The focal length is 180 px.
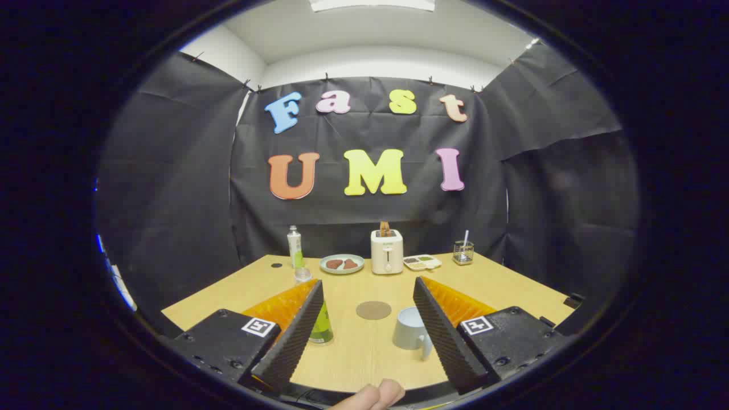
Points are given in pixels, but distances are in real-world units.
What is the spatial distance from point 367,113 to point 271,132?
0.633m

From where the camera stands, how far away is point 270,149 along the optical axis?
0.961 metres

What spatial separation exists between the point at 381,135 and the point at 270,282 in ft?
3.375

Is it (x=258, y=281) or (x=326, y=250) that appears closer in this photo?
(x=258, y=281)

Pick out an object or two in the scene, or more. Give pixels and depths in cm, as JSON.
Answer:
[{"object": "round brown coaster", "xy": [373, 310], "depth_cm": 41.8}, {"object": "juice bottle", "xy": [320, 324], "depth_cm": 25.3}, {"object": "pale blue cup", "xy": [410, 330], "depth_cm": 24.0}, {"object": "small divided tray", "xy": [422, 261], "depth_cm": 75.2}, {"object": "wooden table", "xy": [512, 285], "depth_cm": 40.1}, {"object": "cream toaster", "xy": [386, 251], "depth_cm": 66.6}]

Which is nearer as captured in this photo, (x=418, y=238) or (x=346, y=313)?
(x=346, y=313)

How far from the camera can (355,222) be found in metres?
0.978

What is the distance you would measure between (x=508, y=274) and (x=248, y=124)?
1687mm

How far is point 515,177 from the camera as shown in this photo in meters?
0.872

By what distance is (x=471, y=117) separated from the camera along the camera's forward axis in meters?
1.012

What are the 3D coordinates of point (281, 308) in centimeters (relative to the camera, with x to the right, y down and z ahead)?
(-5.7, 7.5, 9.1)

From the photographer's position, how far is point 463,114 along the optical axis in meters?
1.024

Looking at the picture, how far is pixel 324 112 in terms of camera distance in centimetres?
99.5

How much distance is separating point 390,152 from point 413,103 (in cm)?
47.4

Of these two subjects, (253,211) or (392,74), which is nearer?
(253,211)

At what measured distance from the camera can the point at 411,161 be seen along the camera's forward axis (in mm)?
1013

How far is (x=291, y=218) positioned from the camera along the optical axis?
95.4 cm

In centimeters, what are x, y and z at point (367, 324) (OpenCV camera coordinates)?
(-0.6, 31.4, 35.1)
